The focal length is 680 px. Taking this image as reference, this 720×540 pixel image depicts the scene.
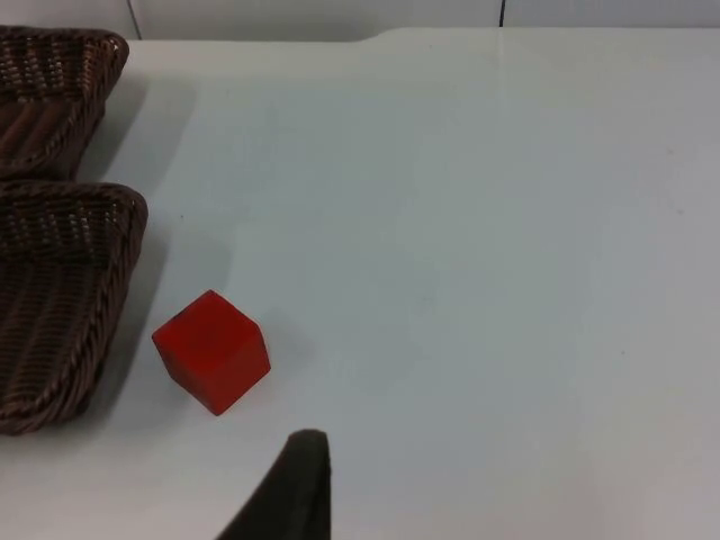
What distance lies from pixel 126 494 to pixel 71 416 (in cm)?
5.6

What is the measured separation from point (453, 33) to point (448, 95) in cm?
10.9

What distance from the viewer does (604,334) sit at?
1.530ft

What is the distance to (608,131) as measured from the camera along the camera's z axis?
60.7 cm

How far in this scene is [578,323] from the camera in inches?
18.64

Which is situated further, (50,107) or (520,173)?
(50,107)

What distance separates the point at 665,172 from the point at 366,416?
0.332 metres

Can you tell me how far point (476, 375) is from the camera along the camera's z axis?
0.450 m

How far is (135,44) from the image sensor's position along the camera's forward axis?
2.413ft

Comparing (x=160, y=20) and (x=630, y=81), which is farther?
(x=160, y=20)

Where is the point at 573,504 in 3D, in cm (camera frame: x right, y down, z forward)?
(12.2, 12.2, 39.2)

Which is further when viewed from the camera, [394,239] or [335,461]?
[394,239]

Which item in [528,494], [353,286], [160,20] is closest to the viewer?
[528,494]

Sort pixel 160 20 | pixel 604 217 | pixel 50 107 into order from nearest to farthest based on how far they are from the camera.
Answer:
pixel 604 217, pixel 50 107, pixel 160 20

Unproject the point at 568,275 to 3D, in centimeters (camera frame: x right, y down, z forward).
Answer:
(15.3, -1.1, 50.2)

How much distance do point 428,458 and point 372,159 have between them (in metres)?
0.284

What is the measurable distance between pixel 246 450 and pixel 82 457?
3.98 inches

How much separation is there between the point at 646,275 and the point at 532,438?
0.164 meters

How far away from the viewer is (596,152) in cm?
58.8

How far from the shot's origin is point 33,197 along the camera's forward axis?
492 mm

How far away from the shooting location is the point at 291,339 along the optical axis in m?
0.475

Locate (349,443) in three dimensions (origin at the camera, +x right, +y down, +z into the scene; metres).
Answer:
(-0.006, 0.095, 0.422)

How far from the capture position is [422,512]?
0.393m
